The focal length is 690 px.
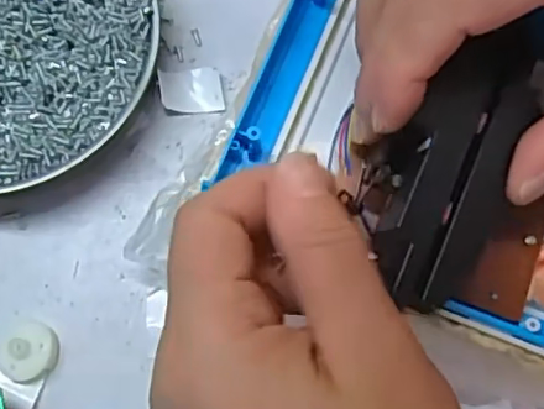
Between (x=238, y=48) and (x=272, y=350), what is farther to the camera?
(x=238, y=48)

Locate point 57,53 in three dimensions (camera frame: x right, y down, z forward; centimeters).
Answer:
(-8.8, -6.2, 27.9)

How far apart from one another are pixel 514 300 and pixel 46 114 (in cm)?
18.9

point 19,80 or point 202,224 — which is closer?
point 202,224

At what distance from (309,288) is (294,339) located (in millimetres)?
14

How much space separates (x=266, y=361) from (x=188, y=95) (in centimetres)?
16.1

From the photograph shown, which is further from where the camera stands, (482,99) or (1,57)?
(1,57)

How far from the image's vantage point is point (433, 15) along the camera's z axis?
7.21 inches

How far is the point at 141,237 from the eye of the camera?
25.3cm

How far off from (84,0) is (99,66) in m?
0.028

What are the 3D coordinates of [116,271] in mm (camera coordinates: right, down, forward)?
(-62, 27, 277)

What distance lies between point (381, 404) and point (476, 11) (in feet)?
0.335

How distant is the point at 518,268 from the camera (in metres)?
0.239

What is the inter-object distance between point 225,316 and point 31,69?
0.164m

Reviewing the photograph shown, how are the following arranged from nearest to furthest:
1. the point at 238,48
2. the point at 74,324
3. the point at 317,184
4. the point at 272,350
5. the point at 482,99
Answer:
the point at 272,350 < the point at 317,184 < the point at 482,99 < the point at 74,324 < the point at 238,48

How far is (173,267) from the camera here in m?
0.180

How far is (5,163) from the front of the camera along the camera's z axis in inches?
10.34

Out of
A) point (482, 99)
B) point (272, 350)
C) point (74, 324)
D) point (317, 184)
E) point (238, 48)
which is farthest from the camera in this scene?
point (238, 48)

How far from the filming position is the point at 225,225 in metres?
0.181

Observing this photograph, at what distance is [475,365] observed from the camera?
234 millimetres

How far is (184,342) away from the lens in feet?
0.550

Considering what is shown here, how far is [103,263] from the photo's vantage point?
0.277 meters

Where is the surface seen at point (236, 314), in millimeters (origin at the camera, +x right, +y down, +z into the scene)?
(-8, 26, 165)
